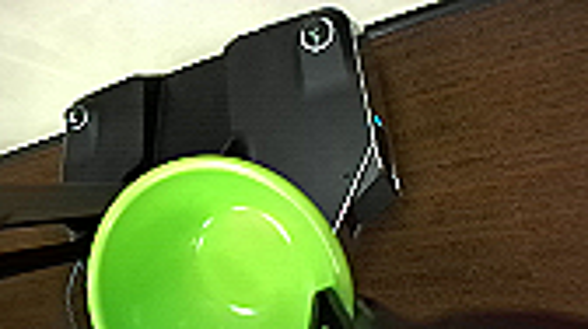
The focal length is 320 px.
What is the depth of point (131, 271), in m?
0.16
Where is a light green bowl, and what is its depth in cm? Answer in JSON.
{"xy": [218, 253], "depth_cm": 17.8}
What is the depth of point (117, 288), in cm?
15.7
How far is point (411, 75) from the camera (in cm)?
68.6
